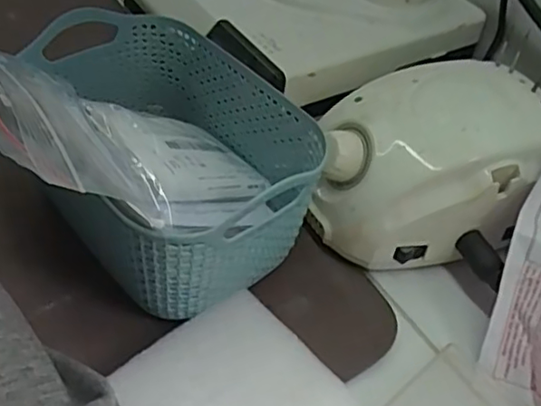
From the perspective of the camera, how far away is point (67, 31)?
13.70 inches

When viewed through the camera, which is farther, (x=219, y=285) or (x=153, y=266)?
(x=219, y=285)

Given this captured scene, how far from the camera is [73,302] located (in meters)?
0.320

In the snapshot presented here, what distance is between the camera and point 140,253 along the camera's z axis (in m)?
0.266

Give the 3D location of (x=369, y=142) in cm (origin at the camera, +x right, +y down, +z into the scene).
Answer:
(5.4, -3.3, 33.6)

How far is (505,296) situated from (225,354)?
0.151 metres

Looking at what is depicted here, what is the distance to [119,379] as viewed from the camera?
275 millimetres

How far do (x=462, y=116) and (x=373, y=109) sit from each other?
0.048 metres

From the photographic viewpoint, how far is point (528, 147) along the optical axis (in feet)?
1.106

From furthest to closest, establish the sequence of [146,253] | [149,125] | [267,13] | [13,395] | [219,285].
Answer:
[267,13], [149,125], [219,285], [146,253], [13,395]

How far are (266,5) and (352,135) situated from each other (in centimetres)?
14.7

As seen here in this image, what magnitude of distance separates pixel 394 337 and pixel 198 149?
149 mm

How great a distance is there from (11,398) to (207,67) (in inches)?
8.69

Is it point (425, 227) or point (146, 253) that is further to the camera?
point (425, 227)

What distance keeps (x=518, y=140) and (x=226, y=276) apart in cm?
17.6

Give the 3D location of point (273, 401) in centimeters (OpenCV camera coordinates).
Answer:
(0.1, 9.1, 27.9)

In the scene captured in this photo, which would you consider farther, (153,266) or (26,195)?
(26,195)

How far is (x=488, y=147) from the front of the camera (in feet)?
1.089

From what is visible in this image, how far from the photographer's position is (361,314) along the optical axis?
0.338 m

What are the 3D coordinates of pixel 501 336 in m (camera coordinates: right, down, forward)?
(0.120, 0.070, 0.323)

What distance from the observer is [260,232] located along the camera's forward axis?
0.287 meters

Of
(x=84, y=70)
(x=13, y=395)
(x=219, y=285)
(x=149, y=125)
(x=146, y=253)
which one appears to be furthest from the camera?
(x=84, y=70)

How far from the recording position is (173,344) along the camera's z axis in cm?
29.4
